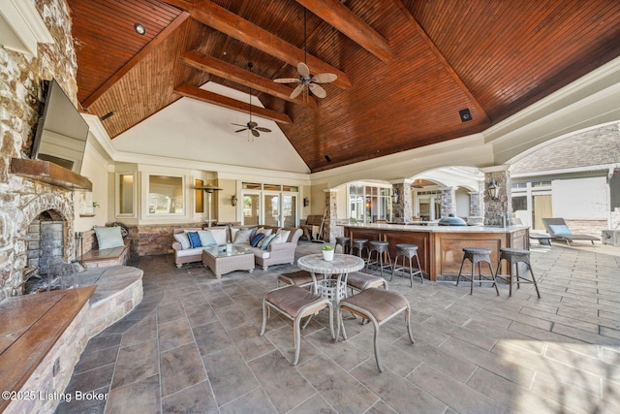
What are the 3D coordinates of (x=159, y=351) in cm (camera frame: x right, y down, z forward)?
(-156, 149, 234)

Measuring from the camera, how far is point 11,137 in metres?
2.15

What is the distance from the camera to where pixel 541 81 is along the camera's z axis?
3.89 metres

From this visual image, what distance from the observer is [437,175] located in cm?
989

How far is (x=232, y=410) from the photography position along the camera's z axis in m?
1.64

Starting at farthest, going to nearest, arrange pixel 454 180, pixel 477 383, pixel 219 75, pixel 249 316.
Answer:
pixel 454 180 > pixel 219 75 > pixel 249 316 > pixel 477 383

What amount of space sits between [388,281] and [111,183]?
864 centimetres

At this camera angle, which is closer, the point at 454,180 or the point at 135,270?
the point at 135,270

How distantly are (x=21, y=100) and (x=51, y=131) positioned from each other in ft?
1.18

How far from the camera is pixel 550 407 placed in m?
1.64

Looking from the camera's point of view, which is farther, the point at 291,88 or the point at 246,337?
the point at 291,88

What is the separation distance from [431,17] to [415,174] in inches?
155

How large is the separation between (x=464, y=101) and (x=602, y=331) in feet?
14.8

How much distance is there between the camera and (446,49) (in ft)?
13.9

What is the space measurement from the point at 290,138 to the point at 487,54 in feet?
22.2

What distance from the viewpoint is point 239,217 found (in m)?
9.05

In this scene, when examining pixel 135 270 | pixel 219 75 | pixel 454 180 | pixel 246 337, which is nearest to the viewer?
pixel 246 337

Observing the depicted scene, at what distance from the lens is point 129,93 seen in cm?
484

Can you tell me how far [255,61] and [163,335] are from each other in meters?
6.25

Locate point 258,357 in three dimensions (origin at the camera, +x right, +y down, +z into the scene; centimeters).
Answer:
(-51, 148, 223)

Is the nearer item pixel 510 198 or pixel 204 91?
pixel 510 198

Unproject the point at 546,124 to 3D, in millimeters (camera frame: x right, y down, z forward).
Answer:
(4158, -1445, 3967)

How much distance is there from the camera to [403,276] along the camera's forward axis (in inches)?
191
